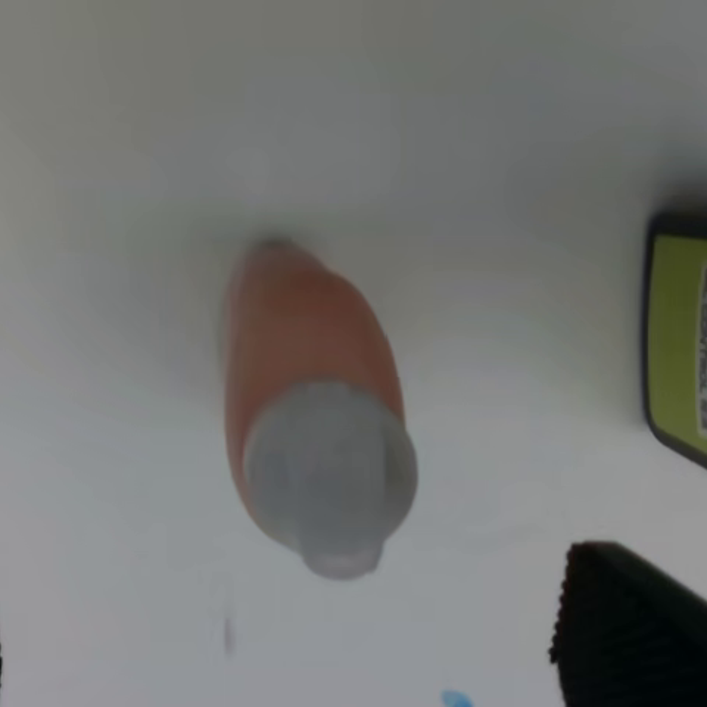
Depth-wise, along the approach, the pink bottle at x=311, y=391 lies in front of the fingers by 2 centimetres.
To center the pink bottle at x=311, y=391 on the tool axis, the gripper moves 1 centimetre to the right and 2 centimetres up.
